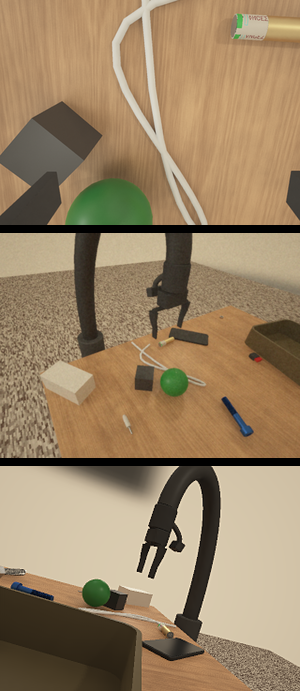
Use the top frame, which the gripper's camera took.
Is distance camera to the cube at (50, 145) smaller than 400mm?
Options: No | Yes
Yes
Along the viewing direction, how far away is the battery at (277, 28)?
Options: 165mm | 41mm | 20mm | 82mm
165mm
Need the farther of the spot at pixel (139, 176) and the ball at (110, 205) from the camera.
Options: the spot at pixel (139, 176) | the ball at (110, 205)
the spot at pixel (139, 176)
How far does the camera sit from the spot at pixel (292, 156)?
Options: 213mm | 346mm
213mm
